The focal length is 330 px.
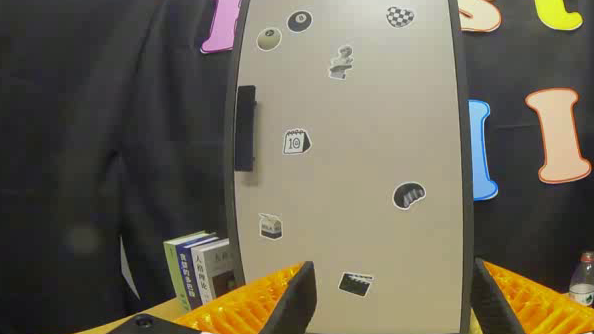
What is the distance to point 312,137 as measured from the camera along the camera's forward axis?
1.651 feet

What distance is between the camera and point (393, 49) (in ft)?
1.507

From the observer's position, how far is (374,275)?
478mm

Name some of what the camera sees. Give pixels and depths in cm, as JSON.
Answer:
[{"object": "sticker-covered shoe cabinet", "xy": [354, 145], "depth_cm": 48.2}]

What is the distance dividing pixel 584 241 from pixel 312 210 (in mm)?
852

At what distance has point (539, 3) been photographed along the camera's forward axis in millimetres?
690

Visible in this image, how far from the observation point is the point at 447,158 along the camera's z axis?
0.435 metres

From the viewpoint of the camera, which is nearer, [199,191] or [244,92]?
[244,92]

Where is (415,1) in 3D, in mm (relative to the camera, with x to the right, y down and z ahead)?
(176, -311, 445)

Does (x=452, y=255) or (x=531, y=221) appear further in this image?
(x=531, y=221)

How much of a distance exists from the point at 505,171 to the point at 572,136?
9.52 inches

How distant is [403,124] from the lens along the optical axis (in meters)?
0.457

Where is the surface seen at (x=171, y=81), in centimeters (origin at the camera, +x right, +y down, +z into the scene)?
(-53.5, -36.9, 123.5)

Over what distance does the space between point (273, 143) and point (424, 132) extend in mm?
236

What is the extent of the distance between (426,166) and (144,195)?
1.182 metres

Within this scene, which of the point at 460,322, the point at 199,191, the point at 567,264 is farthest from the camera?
the point at 199,191

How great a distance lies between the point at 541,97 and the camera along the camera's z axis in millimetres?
720

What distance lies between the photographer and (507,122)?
77.5 cm
